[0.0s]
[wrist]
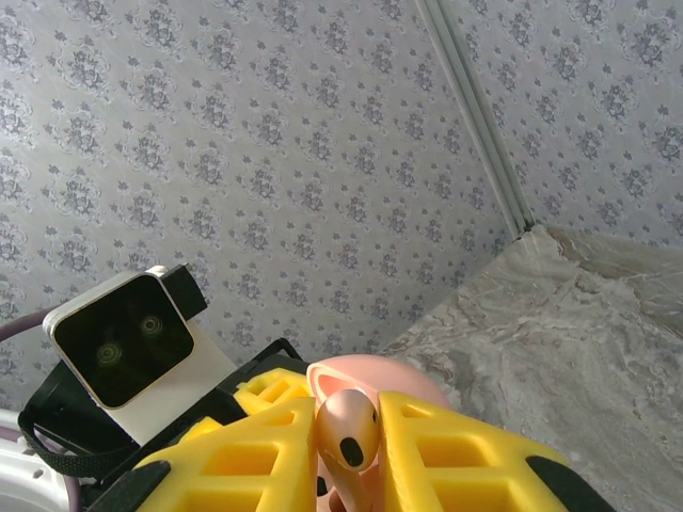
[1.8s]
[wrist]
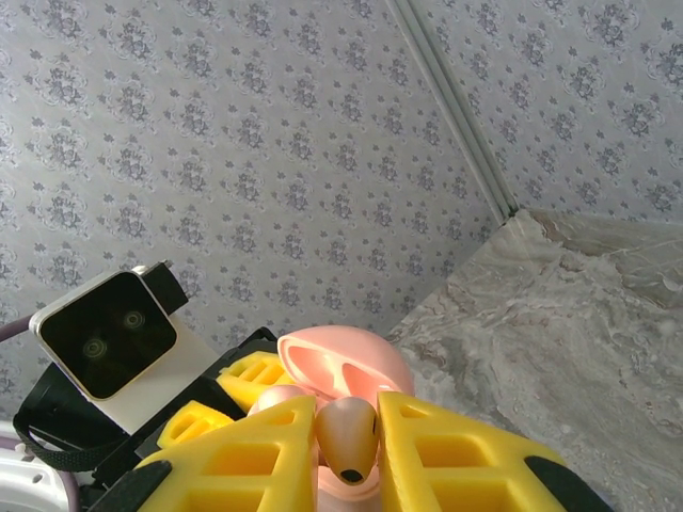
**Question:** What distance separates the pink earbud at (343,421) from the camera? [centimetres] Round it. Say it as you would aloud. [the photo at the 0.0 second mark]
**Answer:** Eight centimetres.

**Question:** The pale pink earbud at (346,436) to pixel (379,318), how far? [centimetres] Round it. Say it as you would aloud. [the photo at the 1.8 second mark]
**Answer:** Seventy-seven centimetres.

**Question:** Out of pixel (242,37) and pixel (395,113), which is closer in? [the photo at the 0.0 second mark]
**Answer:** Pixel (242,37).

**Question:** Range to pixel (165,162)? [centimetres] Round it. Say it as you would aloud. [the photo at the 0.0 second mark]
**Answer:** Sixty-two centimetres.

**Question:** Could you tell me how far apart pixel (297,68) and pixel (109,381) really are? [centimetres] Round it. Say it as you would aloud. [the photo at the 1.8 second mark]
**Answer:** Sixty-three centimetres.

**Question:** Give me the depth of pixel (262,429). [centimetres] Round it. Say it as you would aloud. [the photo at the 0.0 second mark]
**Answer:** Seven centimetres.

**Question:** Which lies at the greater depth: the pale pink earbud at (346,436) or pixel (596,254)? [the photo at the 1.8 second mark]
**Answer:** Pixel (596,254).

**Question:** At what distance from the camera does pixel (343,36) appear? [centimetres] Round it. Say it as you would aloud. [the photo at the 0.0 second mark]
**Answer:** Sixty-eight centimetres.

